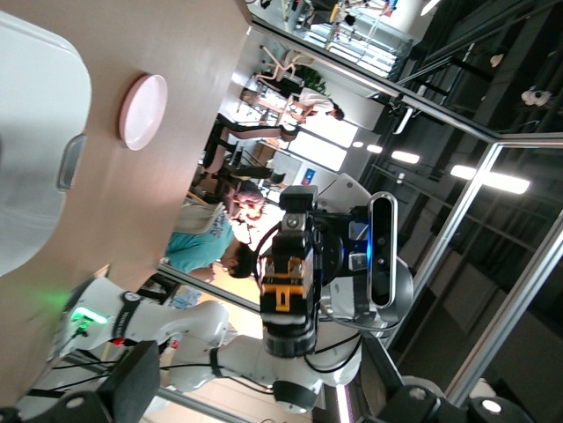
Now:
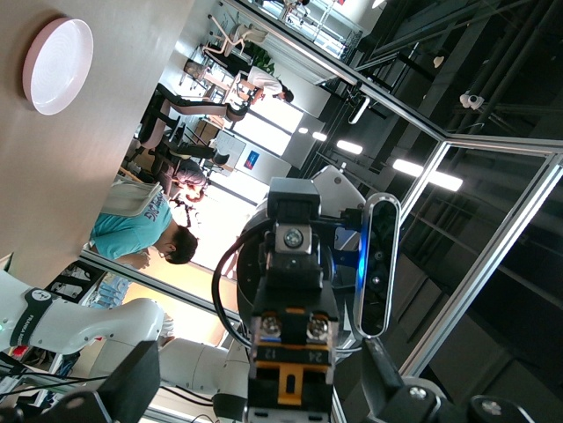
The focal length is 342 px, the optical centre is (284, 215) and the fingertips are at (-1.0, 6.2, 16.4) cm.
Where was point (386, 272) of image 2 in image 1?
[388, 254]
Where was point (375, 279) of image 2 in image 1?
[380, 260]
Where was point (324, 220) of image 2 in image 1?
[334, 215]
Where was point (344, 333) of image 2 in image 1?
[371, 314]
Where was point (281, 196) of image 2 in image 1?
[287, 196]
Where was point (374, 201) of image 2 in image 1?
[374, 198]
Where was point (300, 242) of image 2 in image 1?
[296, 224]
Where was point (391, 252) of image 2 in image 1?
[389, 238]
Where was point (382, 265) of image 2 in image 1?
[384, 248]
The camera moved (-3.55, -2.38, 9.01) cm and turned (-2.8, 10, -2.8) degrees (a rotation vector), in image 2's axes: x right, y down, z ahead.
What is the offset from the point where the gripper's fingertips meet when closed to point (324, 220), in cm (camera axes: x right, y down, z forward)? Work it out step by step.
In image 1: (334, 215)
Lens distortion: small
With the camera's turn undone = (334, 215) rotated by (2.8, -10, 2.8) degrees = (274, 199)
Shift in x = 274 - 324 = -50 px
Pixels from centre = 274 - 284 = -10 px
Depth = (focal length · move right - pixels from centre · move ahead) / shift = (342 · (-3.55) - (-10) · 9.01) / (-50) = (-1214.1 - (-90.1)) / (-50) = -1124 / (-50) = 22.5 cm
Right of the camera = (x - centre x) · depth / focal length = (324 - 284) · 22.5 / 342 = 2.6 cm
Down from the camera = (y - centre y) · depth / focal length = (220 - 215) · 22.5 / 342 = 0.3 cm
From the fingertips = (right, down, depth) - fingertips = (2.6, 0.3, 22.5) - (-1.0, 6.2, 16.4) = (3.6, -5.9, 6.1) cm
Is that point where the fingertips would close? no
